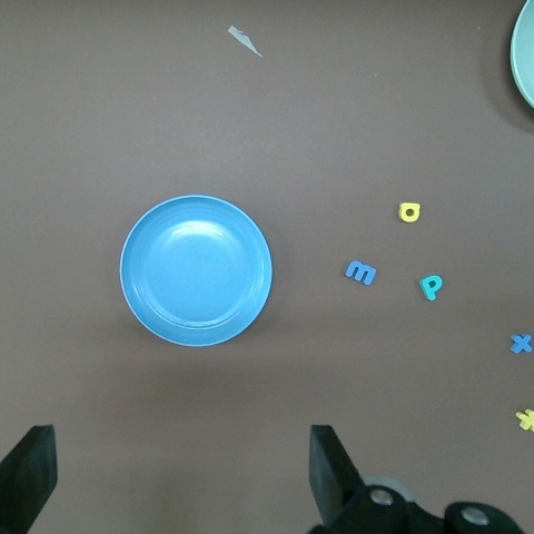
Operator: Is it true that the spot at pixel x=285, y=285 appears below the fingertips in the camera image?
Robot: No.
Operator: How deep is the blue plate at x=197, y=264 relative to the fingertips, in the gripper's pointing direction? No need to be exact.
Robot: It's 16 in.
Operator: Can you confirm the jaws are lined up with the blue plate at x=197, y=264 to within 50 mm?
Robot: Yes
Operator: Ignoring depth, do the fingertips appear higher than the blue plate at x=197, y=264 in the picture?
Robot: No.
